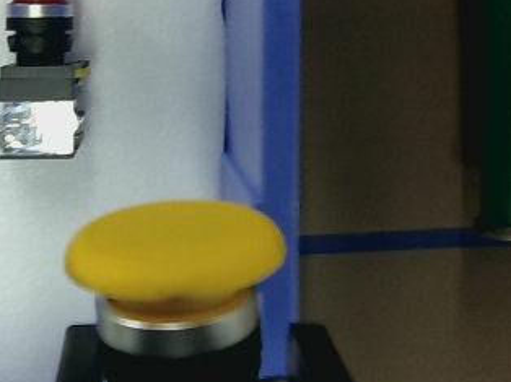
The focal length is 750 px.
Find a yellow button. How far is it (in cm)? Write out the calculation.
Pixel: (184, 256)
Opposite edges: (65, 261), (285, 249)
Span in the image = √((285 − 65)² + (261 − 249)²) = 220 px
True span ≈ 4.5 cm
Distance = focal length × true span / span in the image = 750 × 4.5 / 220 = 15.3 cm
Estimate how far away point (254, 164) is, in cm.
26.2
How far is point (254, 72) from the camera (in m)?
0.262
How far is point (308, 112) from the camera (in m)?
0.372
